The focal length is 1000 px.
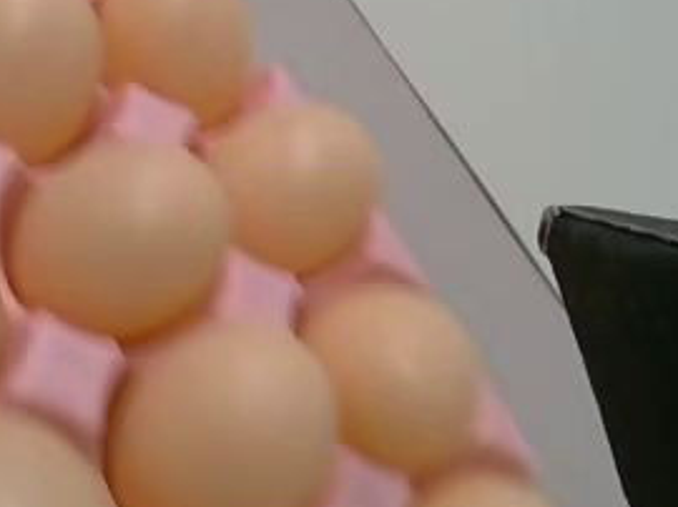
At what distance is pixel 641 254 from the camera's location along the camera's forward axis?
90mm

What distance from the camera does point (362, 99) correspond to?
315mm

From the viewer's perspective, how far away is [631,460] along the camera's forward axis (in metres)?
0.10

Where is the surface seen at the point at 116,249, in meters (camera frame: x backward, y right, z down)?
(-0.185, -0.042, -0.001)

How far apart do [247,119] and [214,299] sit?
52 millimetres

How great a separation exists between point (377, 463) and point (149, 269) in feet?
0.20

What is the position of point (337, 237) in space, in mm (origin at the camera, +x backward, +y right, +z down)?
(-226, -1, -4)

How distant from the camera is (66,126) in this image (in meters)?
0.21

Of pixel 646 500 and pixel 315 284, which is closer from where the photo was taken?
pixel 646 500

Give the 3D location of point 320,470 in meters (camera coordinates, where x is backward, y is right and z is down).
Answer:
(-0.187, -0.004, 0.039)

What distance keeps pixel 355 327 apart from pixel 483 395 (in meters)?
0.03

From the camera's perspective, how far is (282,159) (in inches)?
8.61

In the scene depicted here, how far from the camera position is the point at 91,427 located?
0.17 m

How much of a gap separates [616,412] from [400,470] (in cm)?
11.3

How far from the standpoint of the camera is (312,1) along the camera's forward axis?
332 mm

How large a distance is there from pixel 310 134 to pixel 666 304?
0.14 m

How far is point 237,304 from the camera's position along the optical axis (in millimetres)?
198

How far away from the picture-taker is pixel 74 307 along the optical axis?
0.608 feet

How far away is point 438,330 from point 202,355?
0.175 feet
